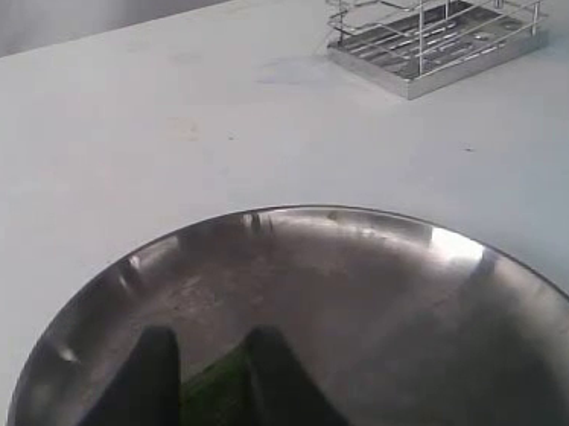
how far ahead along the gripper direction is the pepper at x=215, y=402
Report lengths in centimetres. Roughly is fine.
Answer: 16cm or so.
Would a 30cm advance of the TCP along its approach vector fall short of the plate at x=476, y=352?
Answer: no
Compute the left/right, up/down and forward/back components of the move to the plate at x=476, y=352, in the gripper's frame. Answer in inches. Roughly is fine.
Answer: It's 5in right, 5in down and 7in forward in the gripper's frame.
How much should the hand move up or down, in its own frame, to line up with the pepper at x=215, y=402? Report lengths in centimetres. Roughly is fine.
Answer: It's 12cm down in the gripper's frame.
